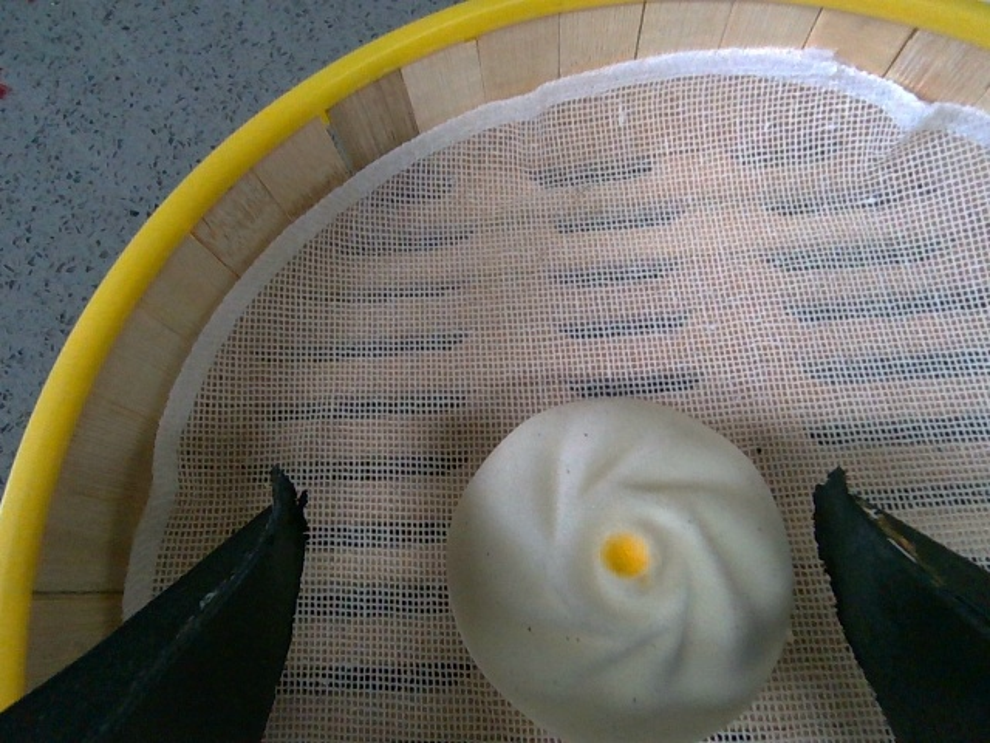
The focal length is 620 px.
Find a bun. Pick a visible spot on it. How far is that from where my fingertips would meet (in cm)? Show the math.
Where the fingertips would meet: at (547, 510), depth: about 10.2 cm
Bun: at (611, 581), depth: about 8.5 cm
Forward = object depth - fingertip depth = 8.5 - 10.2 = -1.7 cm
Right of the fingertips: about 0.7 cm
Down from the fingertips: about 0.6 cm
Total distance = sqrt(forward^2 + right^2 + down^2) = sqrt((-1.7)^2 + 0.7^2 + 0.6^2) = 1.9 cm
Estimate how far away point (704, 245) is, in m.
0.14
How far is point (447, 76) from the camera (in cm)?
12.8
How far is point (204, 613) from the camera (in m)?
0.07
